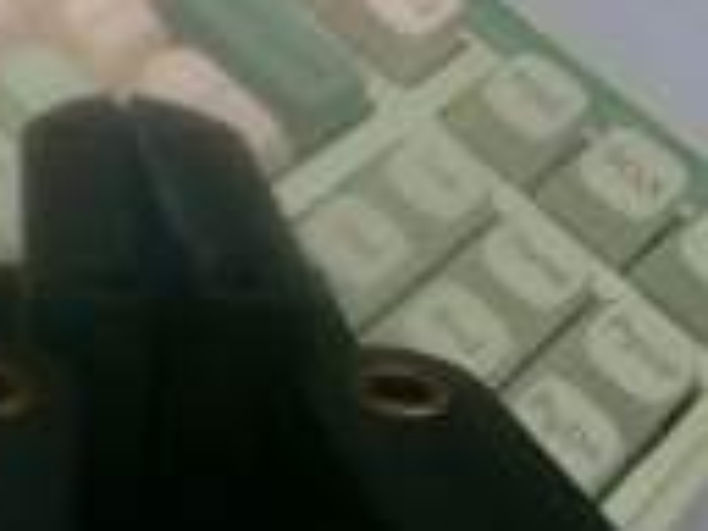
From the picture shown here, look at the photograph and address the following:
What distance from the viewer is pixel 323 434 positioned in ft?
0.24

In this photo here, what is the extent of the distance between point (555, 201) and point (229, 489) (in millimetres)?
136

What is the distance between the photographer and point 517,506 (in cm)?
6.8

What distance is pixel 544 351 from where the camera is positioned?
19.1 cm

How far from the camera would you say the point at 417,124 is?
21.1 centimetres

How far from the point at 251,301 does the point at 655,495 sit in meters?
0.12

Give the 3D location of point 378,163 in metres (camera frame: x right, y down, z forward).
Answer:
(0.003, -0.016, 0.196)

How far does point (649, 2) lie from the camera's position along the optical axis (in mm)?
316

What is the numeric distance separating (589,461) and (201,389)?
11.0 cm

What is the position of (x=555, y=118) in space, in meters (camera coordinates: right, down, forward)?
(0.031, -0.024, 0.208)

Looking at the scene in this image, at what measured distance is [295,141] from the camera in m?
0.20

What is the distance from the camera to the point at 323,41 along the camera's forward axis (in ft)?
0.67

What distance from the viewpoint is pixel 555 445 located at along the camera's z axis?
0.18 meters

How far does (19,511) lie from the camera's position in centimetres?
6.0

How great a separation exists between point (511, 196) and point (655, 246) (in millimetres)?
23

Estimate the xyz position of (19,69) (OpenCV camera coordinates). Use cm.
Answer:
(-5.1, -3.0, 18.0)

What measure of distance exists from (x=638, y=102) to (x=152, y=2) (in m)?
0.09

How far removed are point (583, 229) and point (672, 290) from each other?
0.051 ft
